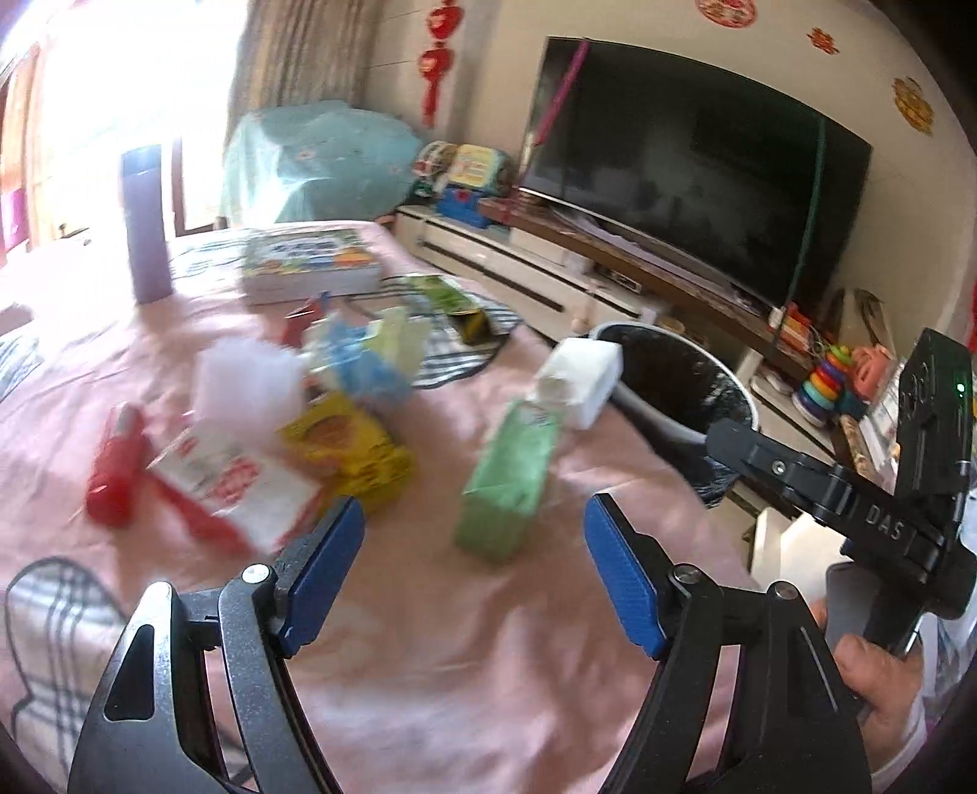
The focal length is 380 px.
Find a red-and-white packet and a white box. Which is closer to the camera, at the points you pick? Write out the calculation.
Red-and-white packet: at (238, 488), depth: about 15.4 cm
White box: at (580, 378), depth: about 26.6 cm
Compare the depths: 15.4 < 26.6
Closer: red-and-white packet
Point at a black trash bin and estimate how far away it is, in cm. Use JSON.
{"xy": [678, 391], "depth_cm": 42.1}
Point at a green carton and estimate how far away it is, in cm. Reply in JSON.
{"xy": [507, 482], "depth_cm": 17.4}
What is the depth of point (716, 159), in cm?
80.9
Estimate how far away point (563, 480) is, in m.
0.24
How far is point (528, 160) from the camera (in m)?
1.16
